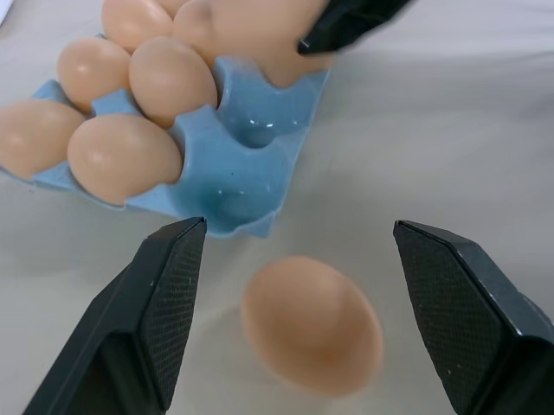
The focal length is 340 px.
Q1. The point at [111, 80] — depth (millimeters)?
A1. 157 mm from the camera.

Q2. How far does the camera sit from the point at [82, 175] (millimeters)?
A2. 128 mm from the camera.

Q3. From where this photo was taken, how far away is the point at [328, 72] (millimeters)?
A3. 176 mm from the camera.

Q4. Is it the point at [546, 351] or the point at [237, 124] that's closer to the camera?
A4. The point at [546, 351] is the nearer one.

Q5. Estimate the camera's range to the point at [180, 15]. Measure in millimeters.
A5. Around 175 mm.

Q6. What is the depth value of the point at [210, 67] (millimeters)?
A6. Around 175 mm.

